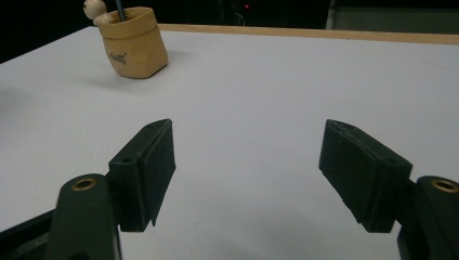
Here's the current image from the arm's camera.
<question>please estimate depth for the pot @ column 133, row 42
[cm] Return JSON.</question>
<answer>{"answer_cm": 29.5}</answer>
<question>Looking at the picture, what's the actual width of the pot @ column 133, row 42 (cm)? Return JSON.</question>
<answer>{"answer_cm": 7.6}</answer>
